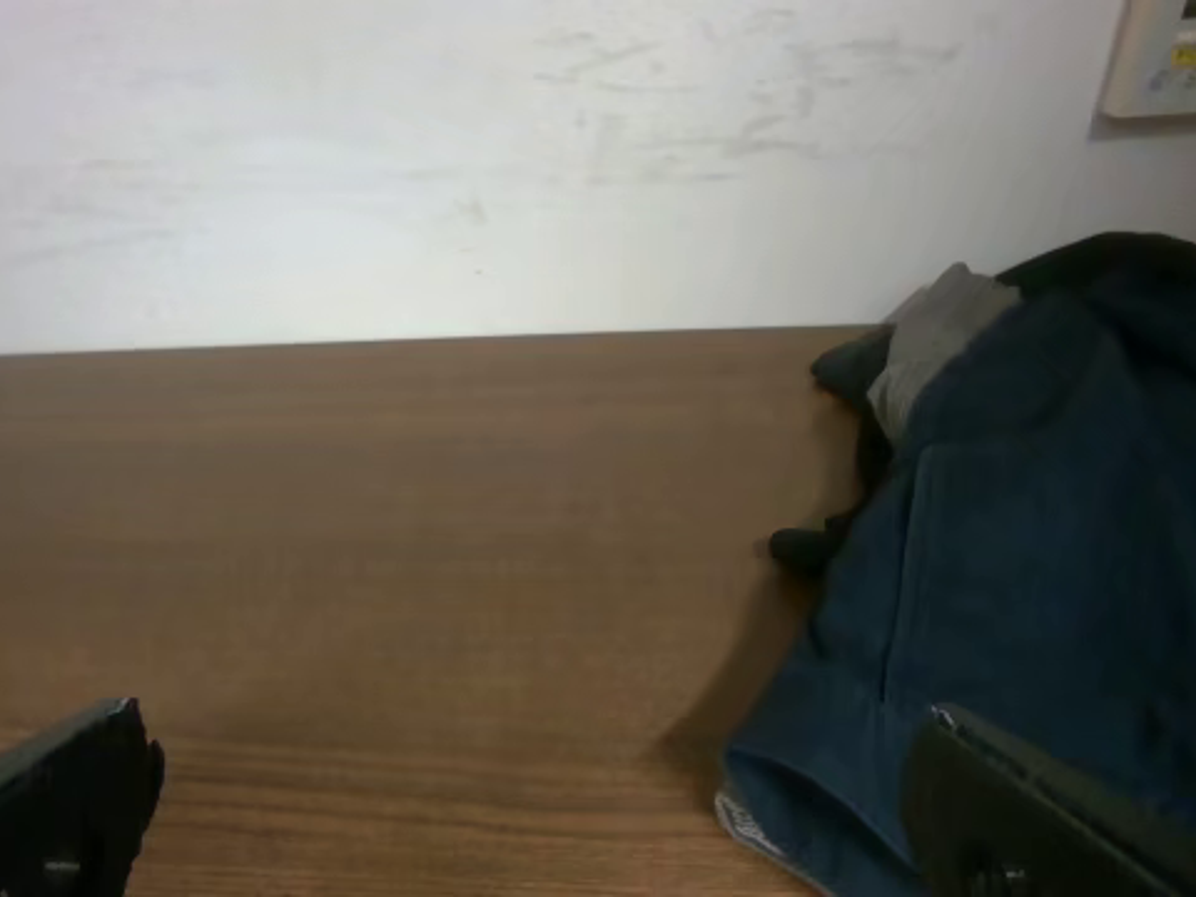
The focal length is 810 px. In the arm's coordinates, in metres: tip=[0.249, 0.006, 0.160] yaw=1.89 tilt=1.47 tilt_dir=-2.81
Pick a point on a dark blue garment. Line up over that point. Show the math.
Dark blue garment: pixel (1077, 576)
Spot straight below the gripper: below the image
Error right in the image ≈ 0.187 m
Error up in the image ≈ 0.160 m
Image right, in the arm's axes = (cos(yaw), sin(yaw)) = (cos(1.89), sin(1.89)) = (-0.314, 0.949)
Image up, in the arm's axes = (-sin(yaw), cos(yaw)) = (-0.949, -0.314)
Move = error right × image right + error up × image up = 0.187 × (-0.314, 0.949) + 0.160 × (-0.949, -0.314) = (-0.211, 0.127) m
Target = tip + move = (0.249, 0.006) + (-0.211, 0.127) = (0.038, 0.133) m
Length of the move = √((-0.211)² + 0.127²) = 0.246 m
Lined up before the move (within 0.02 m)? 0.246 ≥ 0.02, so no
